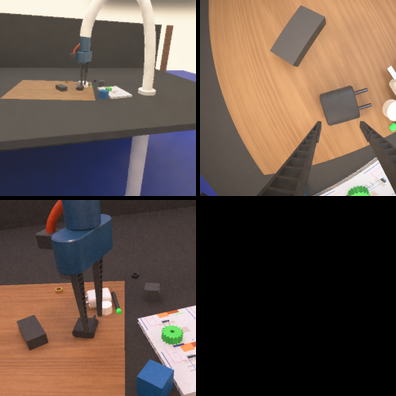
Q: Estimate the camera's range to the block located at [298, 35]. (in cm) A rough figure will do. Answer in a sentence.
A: The block located at [298, 35] sits about 14 cm away.
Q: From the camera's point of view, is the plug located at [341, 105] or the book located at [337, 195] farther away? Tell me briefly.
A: The book, by depth.
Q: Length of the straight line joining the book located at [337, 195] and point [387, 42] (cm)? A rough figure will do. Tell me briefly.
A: Just about 24 cm.
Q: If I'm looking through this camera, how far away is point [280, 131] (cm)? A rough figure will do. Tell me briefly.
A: Estimated at 19 cm.
